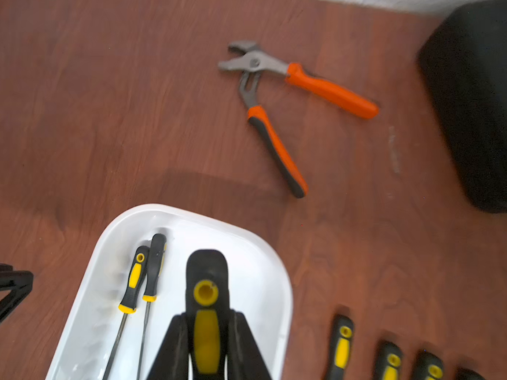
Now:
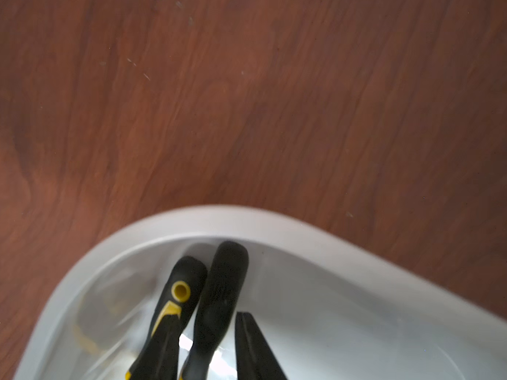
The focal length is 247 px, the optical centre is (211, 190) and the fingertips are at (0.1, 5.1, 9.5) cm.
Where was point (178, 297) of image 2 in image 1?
[139, 260]
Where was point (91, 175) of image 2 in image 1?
[96, 222]
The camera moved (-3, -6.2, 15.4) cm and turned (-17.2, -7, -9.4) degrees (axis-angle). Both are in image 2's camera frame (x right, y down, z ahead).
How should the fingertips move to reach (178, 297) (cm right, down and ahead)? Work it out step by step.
Match in image 1: (139, 260)
Lens distortion: small
Corrected for the turn = (139, 260) rotated by (17.2, 7, 9.4) degrees = (169, 174)
Shift in y = 174 - 297 = -123 px
Pixels from centre = 174 - 190 = -16 px
Depth = (focal length * move down - pixels from centre * move ahead) / shift = (247 * (-6.2) - (-16) * 15.4) / (-123) = (-1531.4 - (-246.4)) / (-123) = -1285 / (-123) = 10.4 cm
Right of the camera ~ -1.4 cm
Down from the camera ~ 4.2 cm
From the fingertips = (right, down, depth) - fingertips = (-1.4, 4.2, 10.4) - (0.1, 5.1, 9.5) = (-1.5, -0.9, 0.9) cm
Would closing now pinch that exact spot? maybe
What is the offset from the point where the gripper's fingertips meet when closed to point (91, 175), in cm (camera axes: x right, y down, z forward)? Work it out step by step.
Match in image 1: (96, 222)
Lens distortion: small, but non-square pixels can throw off triangulation
Depth by eye ~ 12.4 cm
Right of the camera = (x - centre x) * depth / focal length = (91 - 211) * 12.4 / 247 = -6.0 cm
Down from the camera = (y - centre y) * depth / focal length = (175 - 190) * 12.4 / 247 = -0.8 cm
From the fingertips = (right, down, depth) - fingertips = (-6.0, -0.8, 12.4) - (0.1, 5.1, 9.5) = (-6.1, -5.9, 2.9) cm
Would closing now pinch that exact spot? no
